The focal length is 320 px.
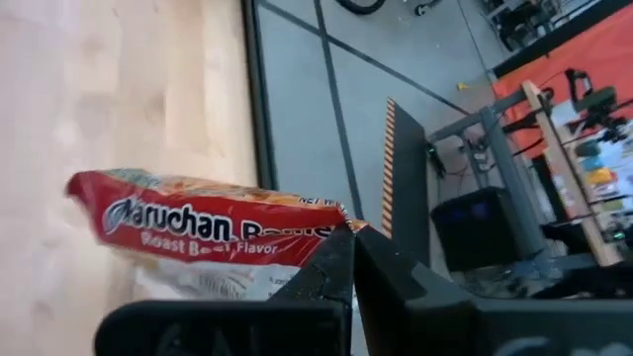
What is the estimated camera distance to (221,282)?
4.79 inches

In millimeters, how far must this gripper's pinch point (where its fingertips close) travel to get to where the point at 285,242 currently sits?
23

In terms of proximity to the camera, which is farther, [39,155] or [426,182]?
[426,182]

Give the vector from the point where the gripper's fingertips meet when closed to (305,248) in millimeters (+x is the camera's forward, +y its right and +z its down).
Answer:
(4, -15, 6)

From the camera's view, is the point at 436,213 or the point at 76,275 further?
the point at 436,213

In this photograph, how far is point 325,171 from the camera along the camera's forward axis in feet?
5.799

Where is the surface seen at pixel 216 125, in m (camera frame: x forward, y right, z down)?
(0.399, -0.127, -0.068)

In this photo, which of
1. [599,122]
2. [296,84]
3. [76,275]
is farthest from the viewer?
[599,122]

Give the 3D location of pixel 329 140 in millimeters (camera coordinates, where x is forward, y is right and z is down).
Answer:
(1879, 68, -226)

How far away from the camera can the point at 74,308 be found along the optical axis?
0.254 metres

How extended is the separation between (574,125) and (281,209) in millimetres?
2674

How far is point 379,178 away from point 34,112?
1897 millimetres

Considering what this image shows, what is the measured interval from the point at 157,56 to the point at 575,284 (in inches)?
115.65

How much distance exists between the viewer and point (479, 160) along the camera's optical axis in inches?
102.70

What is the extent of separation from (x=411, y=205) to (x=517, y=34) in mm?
4897

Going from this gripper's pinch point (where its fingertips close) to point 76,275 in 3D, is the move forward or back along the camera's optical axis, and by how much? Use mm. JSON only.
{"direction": "forward", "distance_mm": 152}

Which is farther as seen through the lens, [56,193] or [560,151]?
[560,151]

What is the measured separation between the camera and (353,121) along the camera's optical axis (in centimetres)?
209.7

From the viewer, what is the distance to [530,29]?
204.43 inches

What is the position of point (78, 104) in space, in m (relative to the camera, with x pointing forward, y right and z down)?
(0.306, -0.231, -0.073)

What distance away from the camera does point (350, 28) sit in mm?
2505

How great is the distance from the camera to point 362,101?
7.379ft

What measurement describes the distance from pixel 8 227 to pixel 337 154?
1686mm

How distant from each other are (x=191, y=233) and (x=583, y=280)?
295.2 centimetres

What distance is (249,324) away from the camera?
3.5cm

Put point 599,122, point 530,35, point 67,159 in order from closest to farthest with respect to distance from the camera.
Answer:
point 67,159 < point 599,122 < point 530,35

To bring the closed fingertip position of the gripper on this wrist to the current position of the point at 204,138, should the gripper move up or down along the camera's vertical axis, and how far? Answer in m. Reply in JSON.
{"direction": "up", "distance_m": 0.067}
